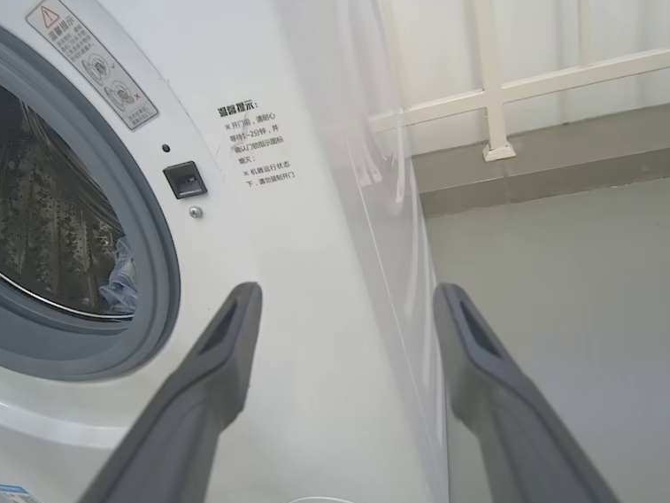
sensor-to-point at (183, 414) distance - 6.9 cm.
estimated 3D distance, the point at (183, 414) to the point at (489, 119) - 95.9 cm.
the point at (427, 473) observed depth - 36.3 cm.
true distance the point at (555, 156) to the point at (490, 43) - 27.1 cm.
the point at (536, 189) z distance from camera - 88.4 cm.
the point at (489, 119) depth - 90.6 cm.
